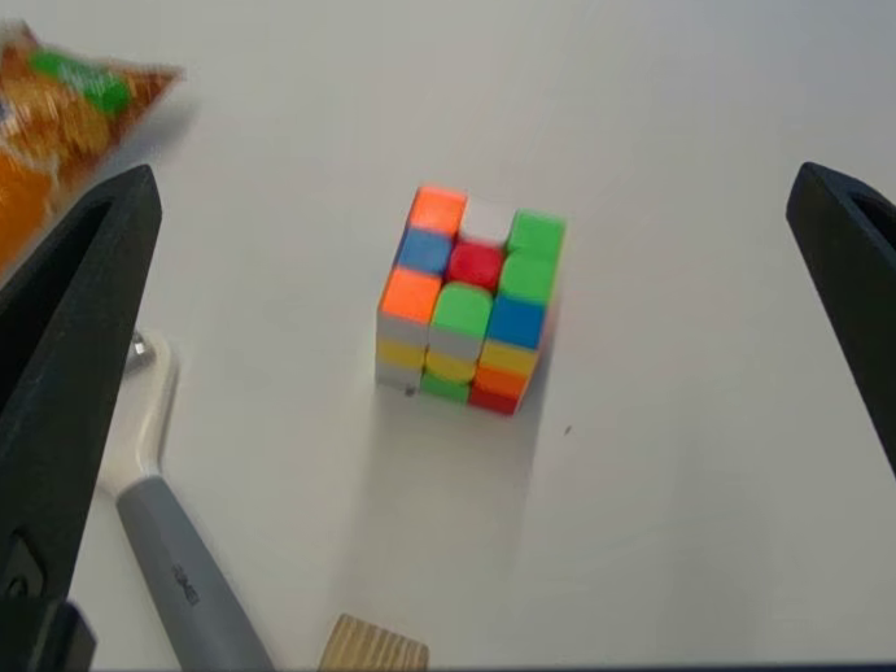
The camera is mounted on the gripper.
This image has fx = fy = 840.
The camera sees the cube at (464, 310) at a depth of 281mm.
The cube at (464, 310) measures 56mm across.
